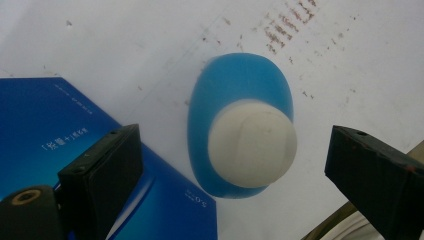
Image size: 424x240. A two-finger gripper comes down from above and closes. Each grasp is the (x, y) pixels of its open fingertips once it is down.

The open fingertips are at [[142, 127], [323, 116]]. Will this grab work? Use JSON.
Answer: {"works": true}

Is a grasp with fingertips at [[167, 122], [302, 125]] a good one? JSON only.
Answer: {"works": true}

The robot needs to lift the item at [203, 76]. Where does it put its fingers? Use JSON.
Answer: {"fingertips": [[158, 129], [306, 144]]}

